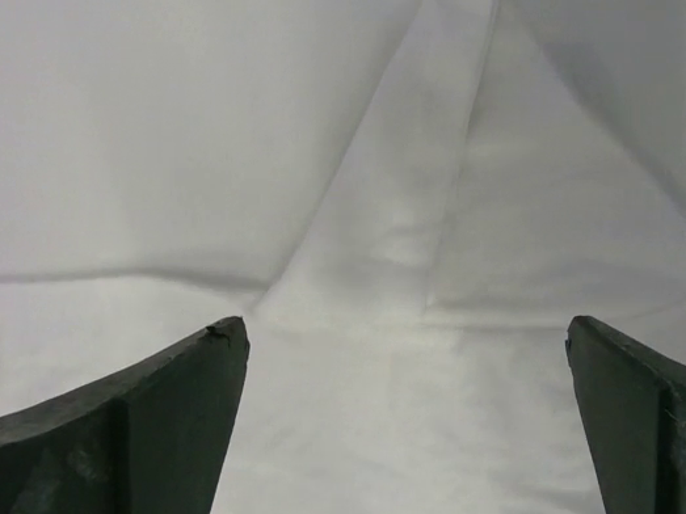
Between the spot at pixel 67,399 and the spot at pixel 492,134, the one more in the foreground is the spot at pixel 67,399.
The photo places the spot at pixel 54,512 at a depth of 0.074m.
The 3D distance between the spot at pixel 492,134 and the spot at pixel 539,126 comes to 0.019m.
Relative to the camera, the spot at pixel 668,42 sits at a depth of 0.192m.
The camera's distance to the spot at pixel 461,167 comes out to 0.233m.
